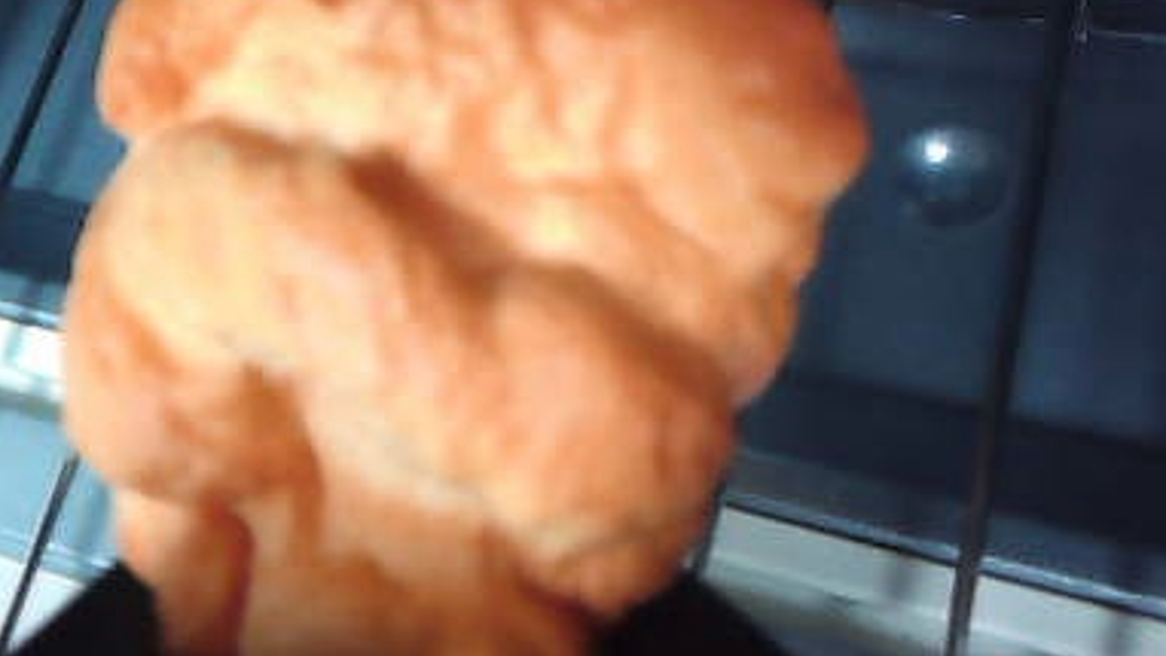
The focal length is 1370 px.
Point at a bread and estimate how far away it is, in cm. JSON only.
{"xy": [453, 239], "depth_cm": 8.4}
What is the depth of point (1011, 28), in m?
0.20
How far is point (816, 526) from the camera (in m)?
0.18
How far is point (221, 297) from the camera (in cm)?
8.3
